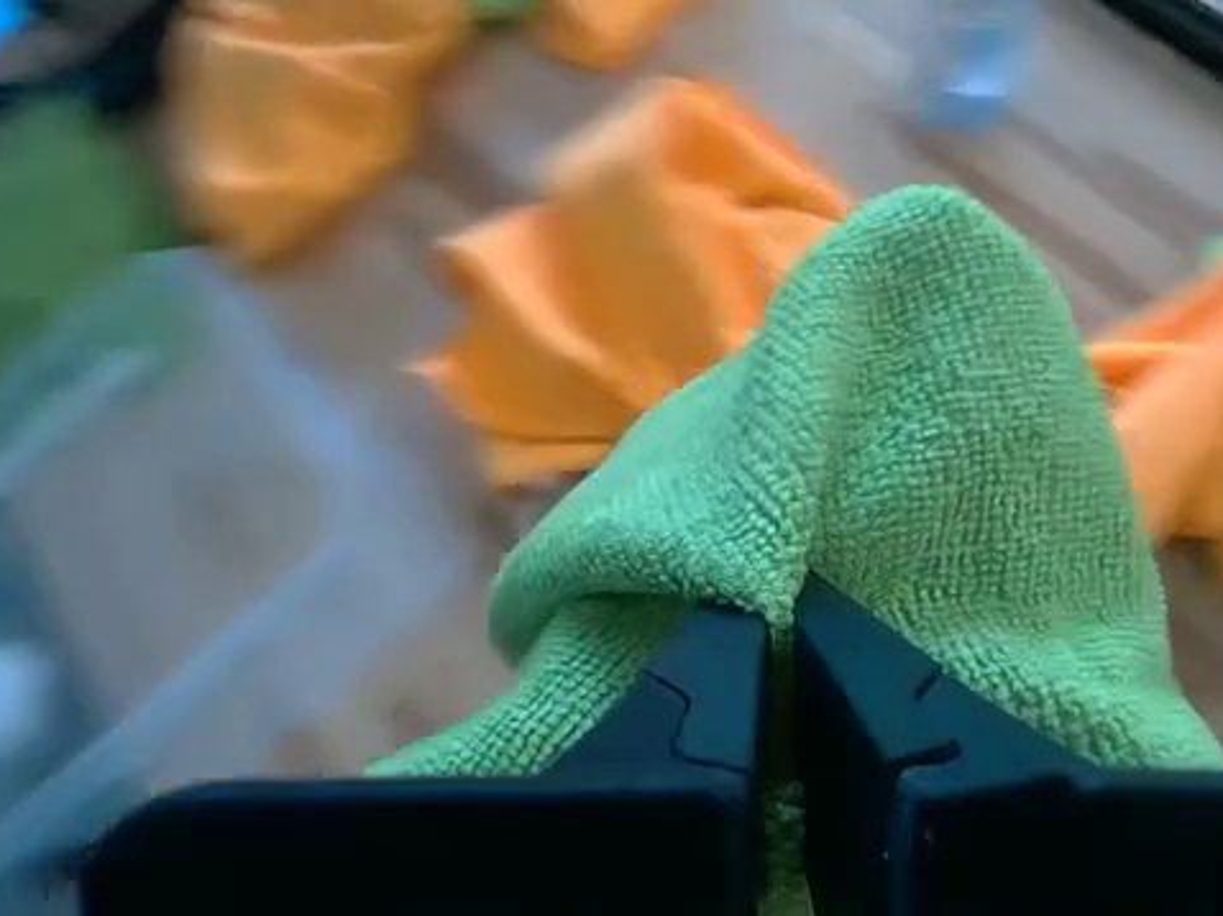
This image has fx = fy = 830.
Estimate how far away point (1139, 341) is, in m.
0.42
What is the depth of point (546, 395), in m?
0.47
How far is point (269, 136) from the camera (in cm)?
52.2
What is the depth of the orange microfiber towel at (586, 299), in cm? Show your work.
Real span ≈ 24.3 cm
Edges: (458, 407), (780, 139)
Span in pixels = √((780 - 458)² + (407 - 139)²) = 419 px
Depth = focal length · real span / span in pixels = 830 · 24.3 / 419 = 48.1 cm
